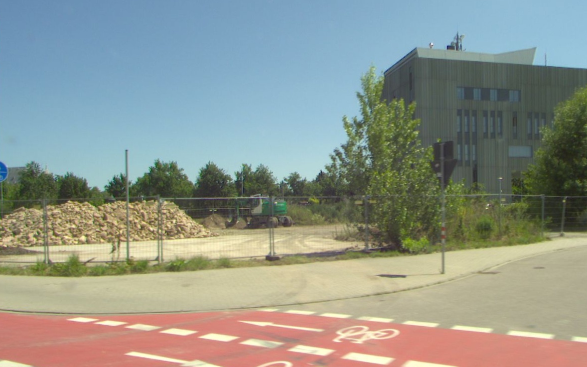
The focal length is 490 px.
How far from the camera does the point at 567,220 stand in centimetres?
2915

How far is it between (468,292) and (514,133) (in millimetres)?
76705

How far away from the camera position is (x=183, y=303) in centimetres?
912

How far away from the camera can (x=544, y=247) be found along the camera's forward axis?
19.4m

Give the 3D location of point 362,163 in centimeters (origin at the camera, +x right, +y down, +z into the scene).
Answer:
(272, -75, 1908)

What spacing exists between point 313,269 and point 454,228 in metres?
10.3

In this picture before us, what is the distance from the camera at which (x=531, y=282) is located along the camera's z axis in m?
10.6

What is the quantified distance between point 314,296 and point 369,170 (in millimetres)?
9785

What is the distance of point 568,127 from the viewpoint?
103 feet

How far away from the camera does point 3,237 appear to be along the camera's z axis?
88.9 ft

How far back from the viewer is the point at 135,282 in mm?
11997

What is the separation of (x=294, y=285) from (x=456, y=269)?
5233 mm

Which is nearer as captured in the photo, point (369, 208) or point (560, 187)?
point (369, 208)

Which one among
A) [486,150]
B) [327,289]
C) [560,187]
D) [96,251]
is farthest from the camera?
[486,150]

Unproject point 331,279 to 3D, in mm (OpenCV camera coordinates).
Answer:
(915, 2225, 11739)

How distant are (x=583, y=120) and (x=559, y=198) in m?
8.45

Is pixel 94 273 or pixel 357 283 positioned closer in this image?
pixel 357 283

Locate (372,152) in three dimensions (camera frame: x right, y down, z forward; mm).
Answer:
(2806, -1041, 17529)

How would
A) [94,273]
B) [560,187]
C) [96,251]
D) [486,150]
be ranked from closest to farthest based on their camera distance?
[94,273], [96,251], [560,187], [486,150]

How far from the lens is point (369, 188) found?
18.3m

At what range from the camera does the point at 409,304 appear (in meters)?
8.37

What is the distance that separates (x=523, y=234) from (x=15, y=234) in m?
25.8

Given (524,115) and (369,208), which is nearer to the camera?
(369,208)
